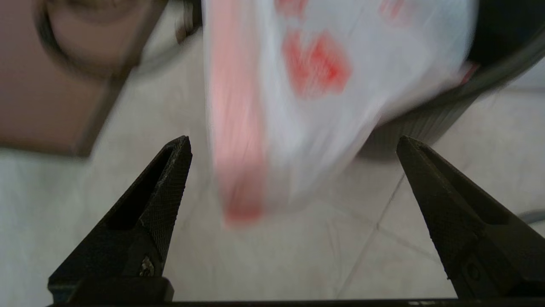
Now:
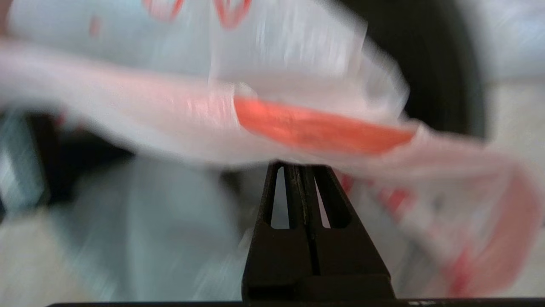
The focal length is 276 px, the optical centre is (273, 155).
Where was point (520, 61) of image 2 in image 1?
out of view
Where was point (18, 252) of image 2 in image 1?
[101, 182]
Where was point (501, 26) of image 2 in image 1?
out of view
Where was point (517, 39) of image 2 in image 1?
out of view
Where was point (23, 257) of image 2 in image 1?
[104, 187]
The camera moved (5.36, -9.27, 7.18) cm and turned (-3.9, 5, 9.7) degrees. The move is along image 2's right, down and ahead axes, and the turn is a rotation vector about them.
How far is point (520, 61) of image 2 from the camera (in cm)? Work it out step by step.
In image 1: out of view, so can't triangulate
Estimated depth ~ 31.1 cm
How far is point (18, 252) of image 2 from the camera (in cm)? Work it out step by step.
In image 1: (101, 182)
Lens distortion: small
Corrected for the turn = (101, 182) rotated by (3.9, -5, -9.7) degrees = (73, 196)
Disparity in y = 196 - 252 = -56 px
Pixels from centre = 196 - 155 = 41 px
Depth = (focal length * move down - pixels from centre * move ahead) / disparity = (276 * (-9.27) - 41 * 7.18) / (-56) = (-2558.52 - 294.38) / (-56) = -2852.9 / (-56) = 50.9 cm
